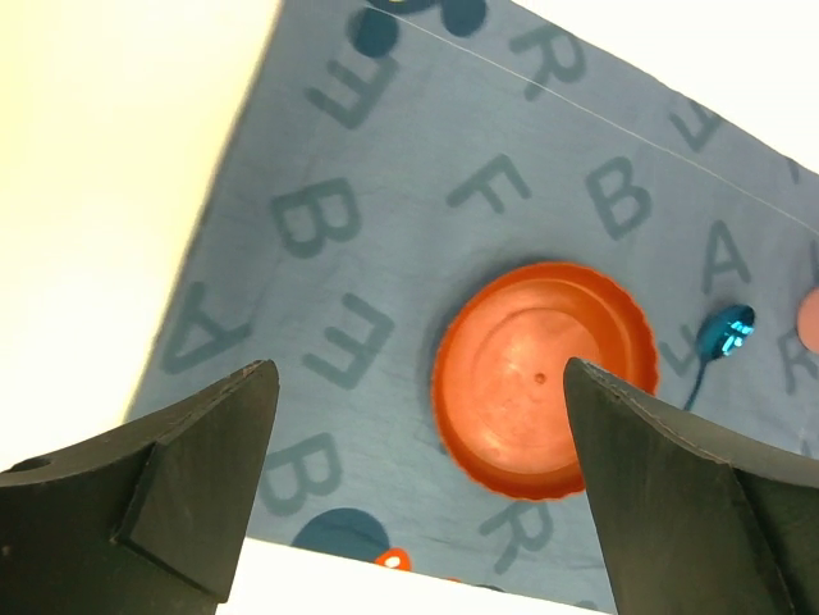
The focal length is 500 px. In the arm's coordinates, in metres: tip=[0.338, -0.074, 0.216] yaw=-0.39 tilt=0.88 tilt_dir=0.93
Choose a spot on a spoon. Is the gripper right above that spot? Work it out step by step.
Spoon: at (723, 332)
Where the gripper would land: (341, 331)
Error right in the image ≈ 0.303 m
Error up in the image ≈ -0.008 m
Image right, in the arm's axes = (cos(yaw), sin(yaw)) = (cos(-0.39), sin(-0.39)) = (0.925, -0.380)
Image up, in the arm's axes = (-sin(yaw), cos(yaw)) = (0.380, 0.925)
Move = error right × image right + error up × image up = 0.303 × (0.925, -0.380) + (-0.008) × (0.380, 0.925) = (0.277, -0.123) m
New position = tip + move = (0.338, -0.074) + (0.277, -0.123) = (0.615, -0.197) m
Length of the move = √(0.277² + (-0.123)²) = 0.303 m
Lined up (within 0.02 m)? 0.303 ≥ 0.02, so no
